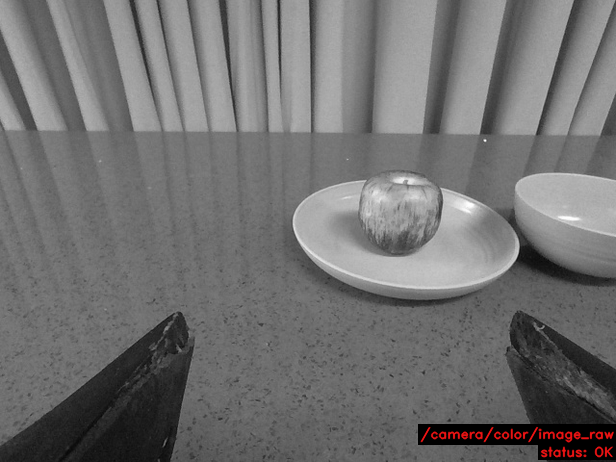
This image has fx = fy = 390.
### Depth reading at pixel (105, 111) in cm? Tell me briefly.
Depth: 71.2 centimetres.

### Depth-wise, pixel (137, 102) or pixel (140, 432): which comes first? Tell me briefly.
Looks like pixel (140, 432).

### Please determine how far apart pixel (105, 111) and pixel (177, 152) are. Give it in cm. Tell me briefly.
Roughly 22.7 centimetres in a straight line.

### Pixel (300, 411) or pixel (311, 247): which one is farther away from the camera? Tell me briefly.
Farther: pixel (311, 247)

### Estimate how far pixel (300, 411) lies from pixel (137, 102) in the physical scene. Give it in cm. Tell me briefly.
roughly 65.7 centimetres

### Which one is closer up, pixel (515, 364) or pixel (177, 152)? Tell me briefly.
Closer: pixel (515, 364)

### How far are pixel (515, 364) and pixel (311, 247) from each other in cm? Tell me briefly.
About 23.8 centimetres, straight-line.

